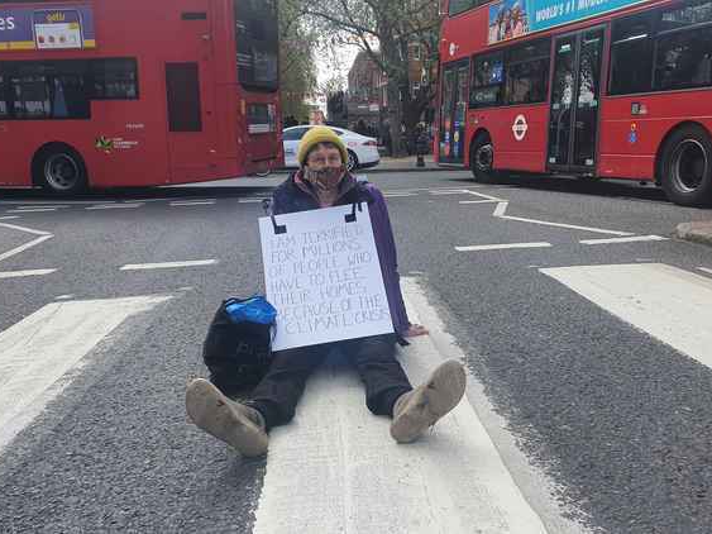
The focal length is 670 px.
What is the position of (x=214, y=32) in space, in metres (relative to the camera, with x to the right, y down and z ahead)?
(-2.54, -4.20, 11.99)

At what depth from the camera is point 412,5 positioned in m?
28.2

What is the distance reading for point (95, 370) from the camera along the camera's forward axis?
3642mm

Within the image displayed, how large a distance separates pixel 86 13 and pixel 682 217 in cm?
1070

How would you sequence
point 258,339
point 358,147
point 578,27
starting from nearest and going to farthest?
point 258,339, point 578,27, point 358,147

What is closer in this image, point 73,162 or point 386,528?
point 386,528

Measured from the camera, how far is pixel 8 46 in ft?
41.3

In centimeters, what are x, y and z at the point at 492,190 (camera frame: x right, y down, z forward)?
(274, -153, 1339)

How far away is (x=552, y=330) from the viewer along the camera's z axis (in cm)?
413

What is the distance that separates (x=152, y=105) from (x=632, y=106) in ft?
27.9

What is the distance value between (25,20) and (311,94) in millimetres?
37225

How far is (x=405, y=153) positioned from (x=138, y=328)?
27608 mm

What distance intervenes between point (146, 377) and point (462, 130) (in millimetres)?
13454

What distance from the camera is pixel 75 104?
12.9m

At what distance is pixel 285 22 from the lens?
29488 mm

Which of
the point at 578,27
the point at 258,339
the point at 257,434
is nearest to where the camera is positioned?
the point at 257,434

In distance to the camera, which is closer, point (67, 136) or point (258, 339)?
point (258, 339)

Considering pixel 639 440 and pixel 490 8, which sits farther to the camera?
pixel 490 8

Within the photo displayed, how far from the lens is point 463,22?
609 inches

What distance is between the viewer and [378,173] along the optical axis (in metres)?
20.6

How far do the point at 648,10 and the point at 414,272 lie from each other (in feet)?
23.4

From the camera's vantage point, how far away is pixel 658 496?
89.2 inches

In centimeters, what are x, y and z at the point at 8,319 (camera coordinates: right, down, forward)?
(-252, 38, 484)
